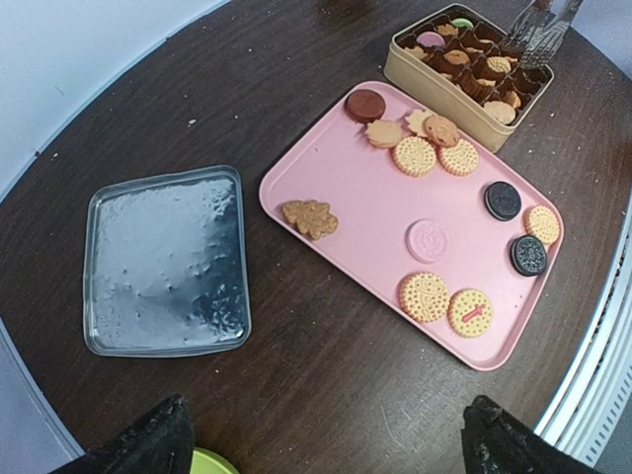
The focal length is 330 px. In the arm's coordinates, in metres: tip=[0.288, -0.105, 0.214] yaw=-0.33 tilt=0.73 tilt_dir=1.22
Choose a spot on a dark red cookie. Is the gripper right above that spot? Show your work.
Dark red cookie: pixel (365, 104)
Where the gripper would land: (323, 373)
Gap right in the image ≈ 0.045 m
Gap up in the image ≈ 0.285 m
Image right, in the arm's axes = (cos(yaw), sin(yaw)) = (cos(-0.33), sin(-0.33)) = (0.946, -0.324)
Image up, in the arm's axes = (-sin(yaw), cos(yaw)) = (0.324, 0.946)
Move = gap right * image right + gap up * image up = 0.045 * (0.946, -0.324) + 0.285 * (0.324, 0.946) = (0.135, 0.255) m
Goal = tip + move = (0.288, -0.105) + (0.135, 0.255) = (0.423, 0.150) m
Length of the move = sqrt(0.135^2 + 0.255^2) = 0.289 m
Lined up (within 0.02 m)? 0.289 >= 0.02, so no
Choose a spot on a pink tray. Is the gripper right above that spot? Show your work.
Pink tray: pixel (332, 167)
Where the gripper would land: (323, 373)
Gap right in the image ≈ 0.007 m
Gap up in the image ≈ 0.207 m
Image right, in the arm's axes = (cos(yaw), sin(yaw)) = (cos(-0.33), sin(-0.33)) = (0.946, -0.324)
Image up, in the arm's axes = (-sin(yaw), cos(yaw)) = (0.324, 0.946)
Move = gap right * image right + gap up * image up = 0.007 * (0.946, -0.324) + 0.207 * (0.324, 0.946) = (0.074, 0.194) m
Goal = tip + move = (0.288, -0.105) + (0.074, 0.194) = (0.362, 0.089) m
Length of the move = sqrt(0.074^2 + 0.194^2) = 0.208 m
Lined up (within 0.02 m)? 0.208 >= 0.02, so no
